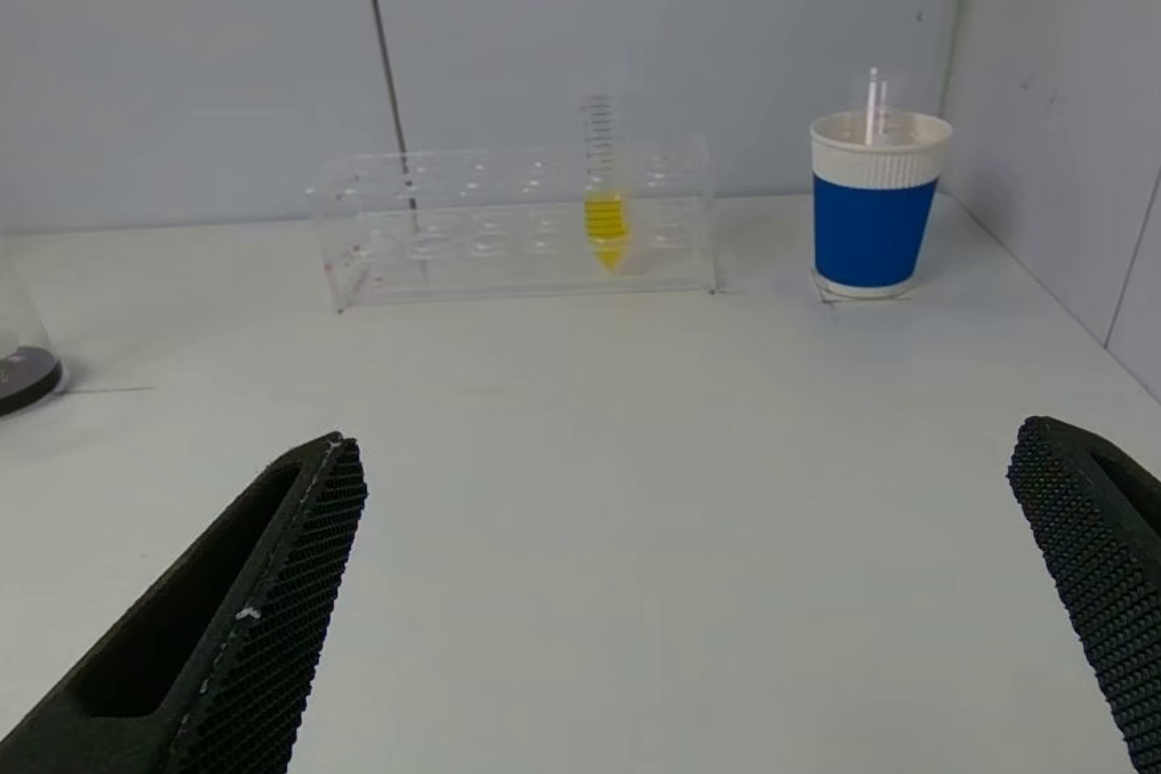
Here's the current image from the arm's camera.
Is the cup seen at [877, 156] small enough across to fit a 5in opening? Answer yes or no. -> yes
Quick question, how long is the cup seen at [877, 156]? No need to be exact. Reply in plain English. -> Roughly 4in.
